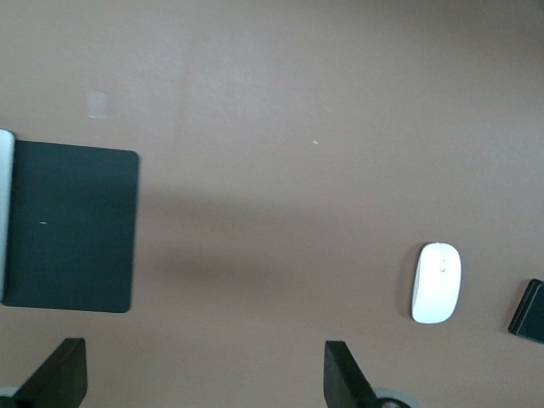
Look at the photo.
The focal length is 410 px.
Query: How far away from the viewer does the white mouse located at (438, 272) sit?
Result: The white mouse located at (438, 272) has a depth from the camera of 20.7 inches.
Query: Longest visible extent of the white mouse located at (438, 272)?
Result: From one end to the other, the white mouse located at (438, 272) is roughly 4.3 inches.
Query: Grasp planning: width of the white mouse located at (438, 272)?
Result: The white mouse located at (438, 272) has a width of 2.4 inches.
